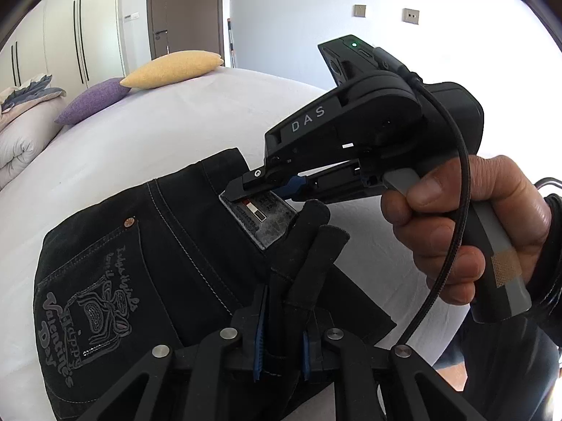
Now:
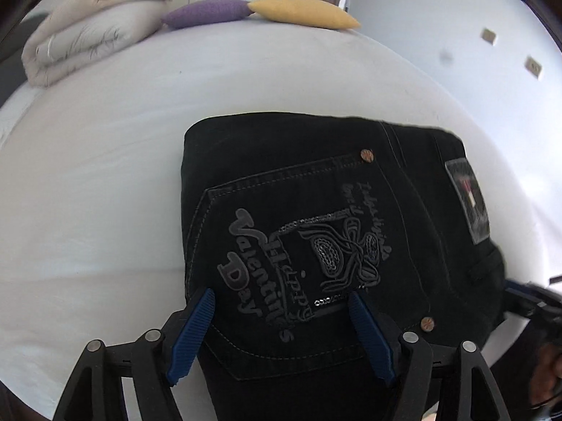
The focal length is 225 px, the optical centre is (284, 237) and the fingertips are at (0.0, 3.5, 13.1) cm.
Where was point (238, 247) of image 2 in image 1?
[46, 317]
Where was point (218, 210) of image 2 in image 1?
[40, 296]
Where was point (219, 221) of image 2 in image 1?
[40, 302]
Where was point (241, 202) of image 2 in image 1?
[50, 288]
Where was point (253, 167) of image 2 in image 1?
[59, 262]
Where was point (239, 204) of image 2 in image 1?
[49, 289]
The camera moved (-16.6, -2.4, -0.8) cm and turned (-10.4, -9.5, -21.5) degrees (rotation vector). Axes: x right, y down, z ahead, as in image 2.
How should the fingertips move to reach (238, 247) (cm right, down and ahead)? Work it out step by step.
In image 1: (46, 317)
Lens distortion: too large to triangulate
Depth ≈ 13.3 cm
Right of the camera = (x - centre x) · depth / focal length = (238 - 284) · 13.3 / 225 = -2.7 cm
Down from the camera = (y - centre y) · depth / focal length = (247 - 237) · 13.3 / 225 = 0.6 cm
Offset = (right, down, depth) - fingertips = (-2.7, 0.6, 13.3) - (0.0, 3.5, 13.1) = (-2.7, -2.9, 0.2) cm
Between the fingers? no
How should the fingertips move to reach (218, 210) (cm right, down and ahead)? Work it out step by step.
In image 1: (40, 296)
Lens distortion: too large to triangulate
Depth ≈ 14.2 cm
Right of the camera = (x - centre x) · depth / focal length = (218 - 284) · 14.2 / 225 = -4.2 cm
Down from the camera = (y - centre y) · depth / focal length = (210 - 237) · 14.2 / 225 = -1.7 cm
Offset = (right, down, depth) - fingertips = (-4.2, -1.7, 14.2) - (0.0, 3.5, 13.1) = (-4.2, -5.2, 1.1) cm
Between the fingers? no
